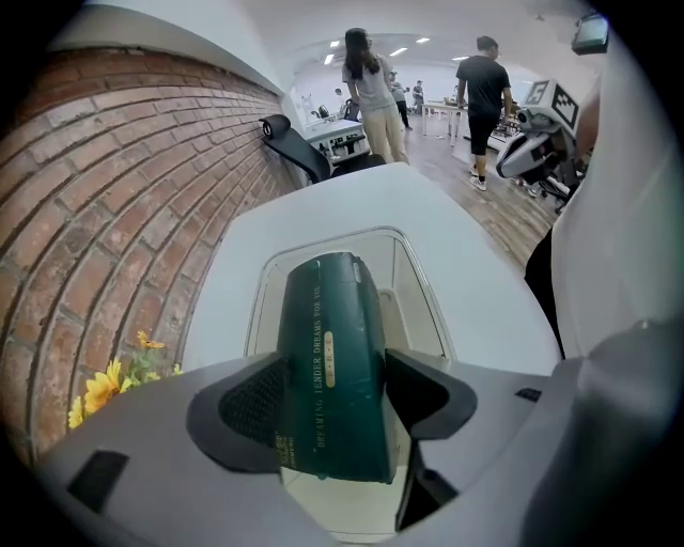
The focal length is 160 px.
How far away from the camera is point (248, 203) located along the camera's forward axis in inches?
23.61

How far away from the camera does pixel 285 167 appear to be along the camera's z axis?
124.5cm

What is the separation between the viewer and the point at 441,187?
59.50 inches

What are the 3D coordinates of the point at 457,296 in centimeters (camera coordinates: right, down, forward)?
(14.3, 2.8, 17.1)

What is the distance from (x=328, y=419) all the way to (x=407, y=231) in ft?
0.865

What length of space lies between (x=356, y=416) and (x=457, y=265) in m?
0.214

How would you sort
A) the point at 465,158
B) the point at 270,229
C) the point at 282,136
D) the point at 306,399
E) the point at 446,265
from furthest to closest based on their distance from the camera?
the point at 465,158 → the point at 282,136 → the point at 270,229 → the point at 446,265 → the point at 306,399

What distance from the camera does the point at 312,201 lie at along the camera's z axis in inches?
15.33

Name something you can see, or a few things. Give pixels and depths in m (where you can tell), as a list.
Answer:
- brick wall (96, 214)
- dark green packet (332, 353): 0.095 m
- clear rectangular container (423, 288)

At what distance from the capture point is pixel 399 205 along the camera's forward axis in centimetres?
29.6

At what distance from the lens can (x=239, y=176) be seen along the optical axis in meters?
0.558

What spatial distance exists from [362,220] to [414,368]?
0.871 ft

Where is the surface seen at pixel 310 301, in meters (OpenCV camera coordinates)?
(-0.022, 0.020, 0.112)

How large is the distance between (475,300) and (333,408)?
191mm

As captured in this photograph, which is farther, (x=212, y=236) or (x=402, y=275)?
(x=212, y=236)

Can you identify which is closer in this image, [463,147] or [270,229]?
[270,229]

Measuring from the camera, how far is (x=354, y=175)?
422 mm

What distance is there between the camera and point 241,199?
21.58 inches
